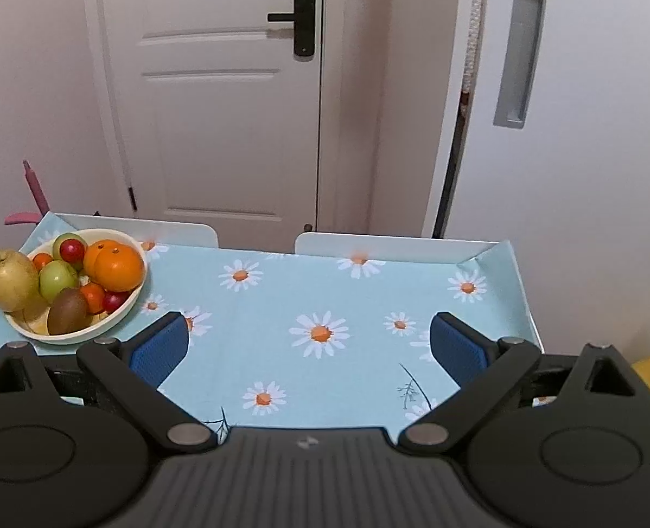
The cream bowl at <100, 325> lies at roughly 0.381 m from the camera.
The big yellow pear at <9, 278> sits 0.346 m from the camera.
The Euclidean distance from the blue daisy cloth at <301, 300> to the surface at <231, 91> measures 1.028 m.
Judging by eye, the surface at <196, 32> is 1.113 m from the camera.
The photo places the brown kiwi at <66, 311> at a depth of 0.375 m.
